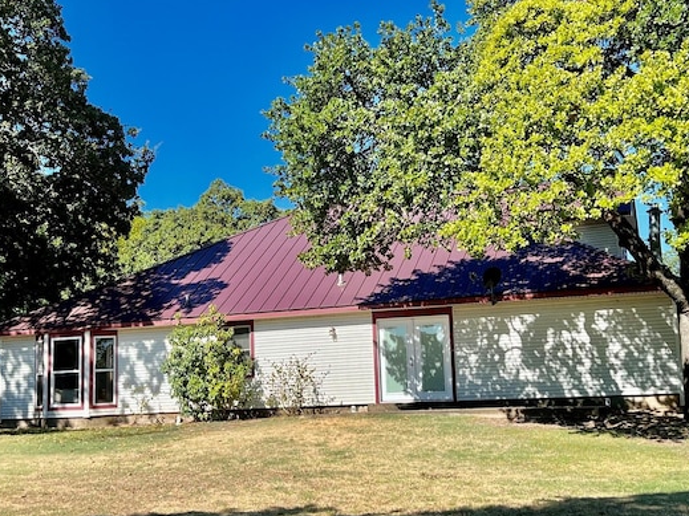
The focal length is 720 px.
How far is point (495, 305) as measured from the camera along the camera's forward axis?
16522 mm

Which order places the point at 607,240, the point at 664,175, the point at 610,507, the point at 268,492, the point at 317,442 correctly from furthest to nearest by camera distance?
the point at 607,240 > the point at 317,442 > the point at 664,175 > the point at 268,492 > the point at 610,507

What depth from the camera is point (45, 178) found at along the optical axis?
694 inches

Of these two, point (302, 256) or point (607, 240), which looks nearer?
point (302, 256)

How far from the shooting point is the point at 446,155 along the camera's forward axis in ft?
38.9

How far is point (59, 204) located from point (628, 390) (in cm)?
1454

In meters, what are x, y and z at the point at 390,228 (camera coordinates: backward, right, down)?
(-13.25, 0.85, -0.54)

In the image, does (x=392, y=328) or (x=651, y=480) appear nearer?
(x=651, y=480)

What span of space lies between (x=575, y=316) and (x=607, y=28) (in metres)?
6.97

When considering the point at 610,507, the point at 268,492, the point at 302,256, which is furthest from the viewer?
the point at 302,256

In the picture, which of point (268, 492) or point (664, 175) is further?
point (664, 175)

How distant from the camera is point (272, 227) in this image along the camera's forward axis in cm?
2218

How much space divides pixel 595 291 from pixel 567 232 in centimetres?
496

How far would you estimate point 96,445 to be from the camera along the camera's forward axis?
13189 mm

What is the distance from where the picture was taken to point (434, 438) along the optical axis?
11679 mm

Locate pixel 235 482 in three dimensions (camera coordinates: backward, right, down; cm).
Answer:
(-867, -132, 271)

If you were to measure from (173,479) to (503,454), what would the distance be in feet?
15.0

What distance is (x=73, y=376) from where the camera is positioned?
18538 mm

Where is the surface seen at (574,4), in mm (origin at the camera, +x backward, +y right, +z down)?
(-11434, 3620, -4000)

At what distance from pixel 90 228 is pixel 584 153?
1416cm

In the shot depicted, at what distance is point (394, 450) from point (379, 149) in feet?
17.2

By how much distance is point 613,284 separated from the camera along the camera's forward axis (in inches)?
606

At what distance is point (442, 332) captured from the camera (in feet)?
55.5
